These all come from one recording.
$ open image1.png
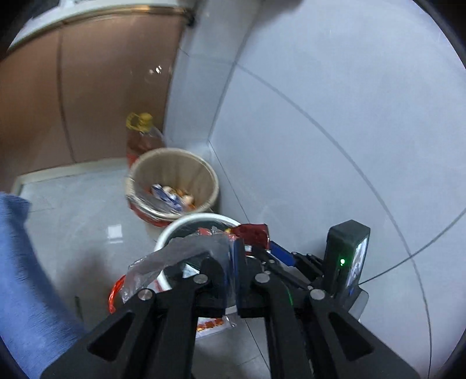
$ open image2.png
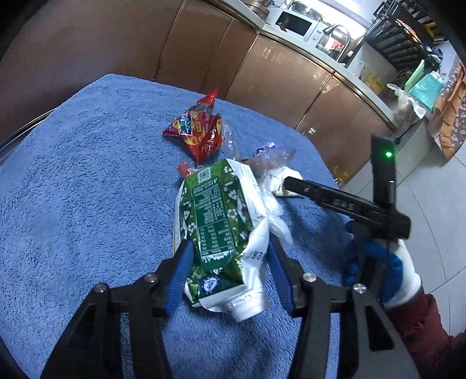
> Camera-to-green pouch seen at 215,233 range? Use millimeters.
121
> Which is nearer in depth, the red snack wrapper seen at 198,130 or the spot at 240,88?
red snack wrapper seen at 198,130
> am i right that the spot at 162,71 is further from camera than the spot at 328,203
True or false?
True
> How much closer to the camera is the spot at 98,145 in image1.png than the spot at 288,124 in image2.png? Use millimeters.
303
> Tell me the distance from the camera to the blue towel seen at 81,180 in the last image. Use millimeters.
141
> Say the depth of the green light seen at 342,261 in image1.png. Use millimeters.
126
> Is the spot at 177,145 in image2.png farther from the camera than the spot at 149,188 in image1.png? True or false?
False
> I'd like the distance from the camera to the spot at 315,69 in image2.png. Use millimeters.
666
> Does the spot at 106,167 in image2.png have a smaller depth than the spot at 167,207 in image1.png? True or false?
True
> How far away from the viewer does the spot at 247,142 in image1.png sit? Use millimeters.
444
